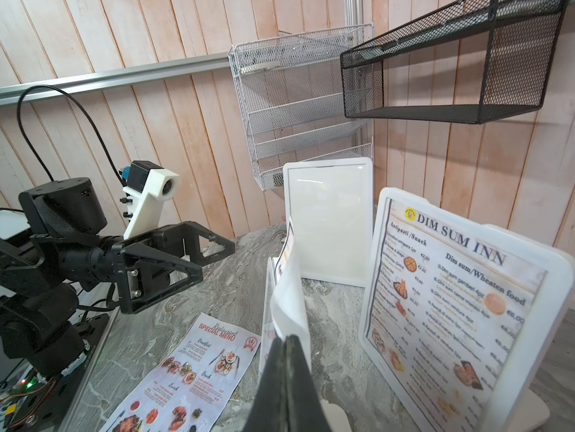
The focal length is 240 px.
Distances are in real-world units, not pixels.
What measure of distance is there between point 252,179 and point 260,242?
182mm

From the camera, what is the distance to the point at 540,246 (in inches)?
6.04

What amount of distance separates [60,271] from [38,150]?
43.7 centimetres

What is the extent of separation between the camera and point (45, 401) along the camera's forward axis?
356 mm

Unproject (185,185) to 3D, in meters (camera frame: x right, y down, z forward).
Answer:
(-0.286, -0.079, 0.672)

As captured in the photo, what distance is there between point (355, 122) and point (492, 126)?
11.42 inches

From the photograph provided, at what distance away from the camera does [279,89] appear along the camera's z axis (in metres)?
0.596

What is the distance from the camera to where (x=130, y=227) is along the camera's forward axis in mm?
276

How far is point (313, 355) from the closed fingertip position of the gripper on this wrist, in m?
0.297

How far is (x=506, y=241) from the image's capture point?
0.169 meters

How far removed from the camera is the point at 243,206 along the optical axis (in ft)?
2.425

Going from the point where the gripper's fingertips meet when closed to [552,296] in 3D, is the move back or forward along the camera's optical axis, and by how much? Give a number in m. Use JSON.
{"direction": "forward", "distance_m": 0.054}

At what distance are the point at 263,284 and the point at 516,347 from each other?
40.2 cm

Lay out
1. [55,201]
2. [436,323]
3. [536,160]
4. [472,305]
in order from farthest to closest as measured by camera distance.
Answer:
[536,160], [55,201], [436,323], [472,305]

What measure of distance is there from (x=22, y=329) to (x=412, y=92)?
799mm

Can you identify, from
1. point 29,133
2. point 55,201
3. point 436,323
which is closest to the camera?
point 436,323

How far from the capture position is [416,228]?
0.241 m

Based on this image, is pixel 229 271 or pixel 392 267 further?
pixel 229 271

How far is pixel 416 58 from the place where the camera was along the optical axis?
51.6 cm

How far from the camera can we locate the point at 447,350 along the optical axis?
225mm

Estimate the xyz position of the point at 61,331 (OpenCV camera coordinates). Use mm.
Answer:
(-356, 169, 381)

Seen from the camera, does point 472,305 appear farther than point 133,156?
No

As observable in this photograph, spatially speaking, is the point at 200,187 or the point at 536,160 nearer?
the point at 536,160

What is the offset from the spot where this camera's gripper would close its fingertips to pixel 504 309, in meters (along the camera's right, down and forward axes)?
(0.157, 0.014, 0.080)

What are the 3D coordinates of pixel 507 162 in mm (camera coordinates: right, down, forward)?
(380, -85, 412)

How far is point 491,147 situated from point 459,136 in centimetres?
6.4

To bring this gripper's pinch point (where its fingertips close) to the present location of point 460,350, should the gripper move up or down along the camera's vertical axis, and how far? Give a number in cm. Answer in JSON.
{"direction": "down", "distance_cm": 6.0}
